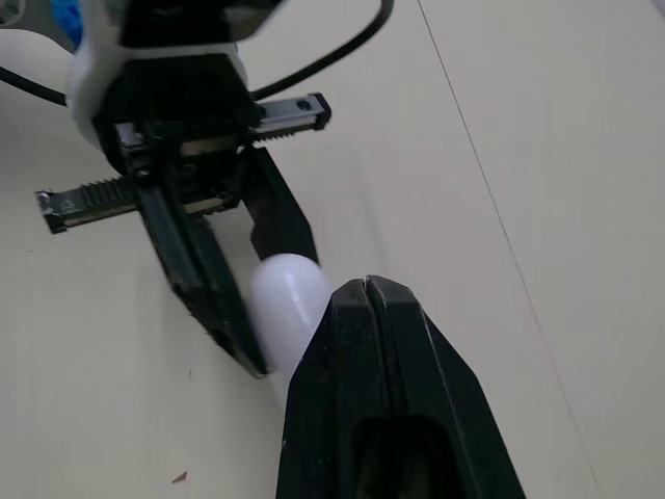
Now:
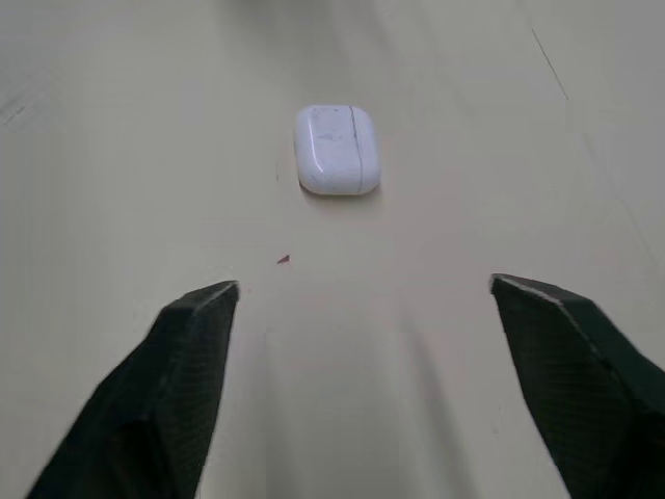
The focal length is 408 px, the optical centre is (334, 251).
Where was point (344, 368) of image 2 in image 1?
out of view
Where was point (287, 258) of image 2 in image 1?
[184, 475]
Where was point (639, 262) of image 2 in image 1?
[575, 469]
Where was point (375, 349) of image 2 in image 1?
out of view
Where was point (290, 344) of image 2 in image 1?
out of view
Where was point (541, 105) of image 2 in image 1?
[484, 281]
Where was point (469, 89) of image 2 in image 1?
[409, 266]
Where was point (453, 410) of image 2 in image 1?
out of view
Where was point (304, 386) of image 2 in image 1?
out of view
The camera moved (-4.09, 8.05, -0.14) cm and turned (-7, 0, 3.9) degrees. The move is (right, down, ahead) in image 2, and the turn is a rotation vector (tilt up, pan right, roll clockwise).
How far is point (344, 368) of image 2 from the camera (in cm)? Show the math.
In image 1: out of view, so can't triangulate
Depth by eye ≈ 17.9 cm
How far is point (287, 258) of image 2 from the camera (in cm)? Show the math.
In image 1: (184, 475)
Lens distortion: small
Corrected for the turn = (184, 475) rotated by (7, 0, -3.9) degrees = (206, 423)
Disparity in y = 423 - 258 = 165 px
Pixels from centre = 423 - 251 = 172 px
Depth = (focal length × move down - pixels from centre × move ahead) / disparity = (408 × 8.05 - 172 × (-0.14)) / 165 = (3284.4 - (-24.08)) / 165 = 3308.48 / 165 = 20.1 cm
